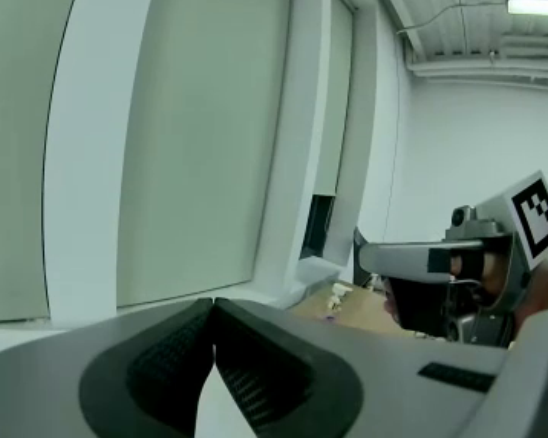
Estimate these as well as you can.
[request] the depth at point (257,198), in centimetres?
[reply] 123.0 centimetres.
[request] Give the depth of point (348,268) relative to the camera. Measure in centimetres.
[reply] 196.2 centimetres.
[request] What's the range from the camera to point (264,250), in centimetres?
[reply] 132.3 centimetres.
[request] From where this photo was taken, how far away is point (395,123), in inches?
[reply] 84.8 inches.
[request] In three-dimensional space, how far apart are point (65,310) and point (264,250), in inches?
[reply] 39.1 inches.
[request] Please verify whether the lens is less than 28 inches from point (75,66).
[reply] Yes.
